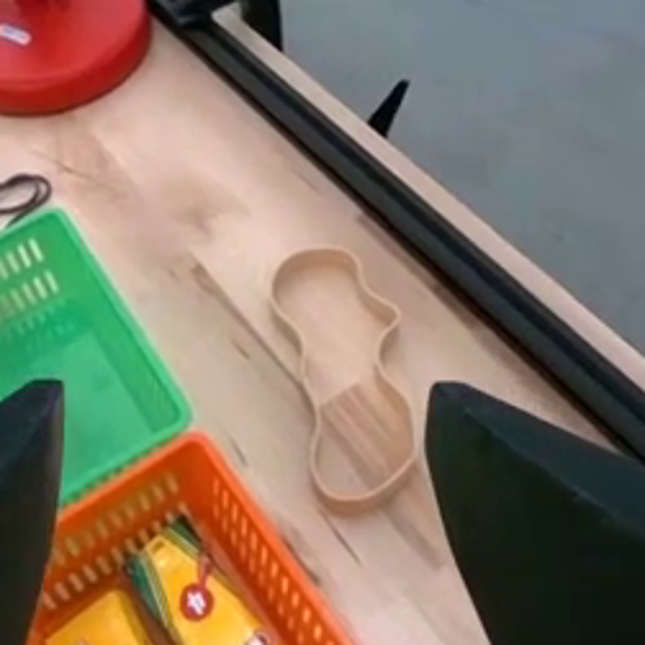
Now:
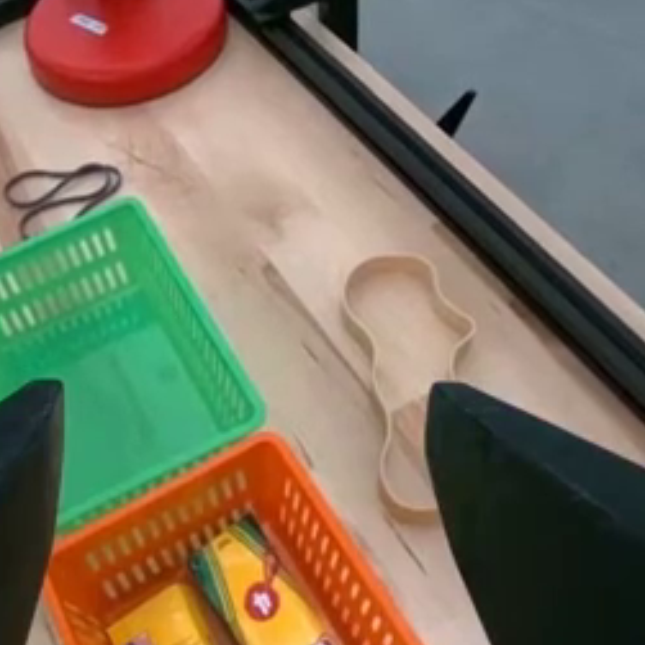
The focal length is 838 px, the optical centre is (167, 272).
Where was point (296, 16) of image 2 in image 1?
[218, 16]
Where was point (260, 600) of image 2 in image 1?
[195, 600]
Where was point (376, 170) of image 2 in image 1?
[301, 166]
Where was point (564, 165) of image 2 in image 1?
[508, 148]
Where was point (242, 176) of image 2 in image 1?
[170, 178]
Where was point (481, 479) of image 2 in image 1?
on the gripper
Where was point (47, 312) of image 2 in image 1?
out of view
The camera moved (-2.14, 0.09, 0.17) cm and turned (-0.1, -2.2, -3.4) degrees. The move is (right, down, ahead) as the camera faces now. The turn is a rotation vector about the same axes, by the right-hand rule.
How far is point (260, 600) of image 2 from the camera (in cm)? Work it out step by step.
In image 1: (195, 600)
Lens distortion: small
With the camera's turn undone = (195, 600) rotated by (0.1, 2.2, 3.4) degrees = (208, 601)
Shift in x = 208 - 260 = -52 px
Pixels from centre = 208 - 167 = 41 px
Depth = (focal length * move right - pixels from centre * move ahead) / shift = (838 * (-2.14) - 41 * 0.17) / (-52) = (-1793.32 - 6.97) / (-52) = -1800.29 / (-52) = 34.6 cm
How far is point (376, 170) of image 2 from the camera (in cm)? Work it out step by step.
In image 1: (301, 166)
Lens distortion: small
With the camera's turn undone = (301, 166) rotated by (0.1, 2.2, 3.4) degrees = (340, 173)
Shift in x = 340 - 376 = -36 px
Pixels from centre = 340 - 167 = 173 px
Depth = (focal length * move right - pixels from centre * move ahead) / shift = (838 * (-2.14) - 173 * 0.17) / (-36) = (-1793.32 - 29.41) / (-36) = -1822.73 / (-36) = 50.6 cm
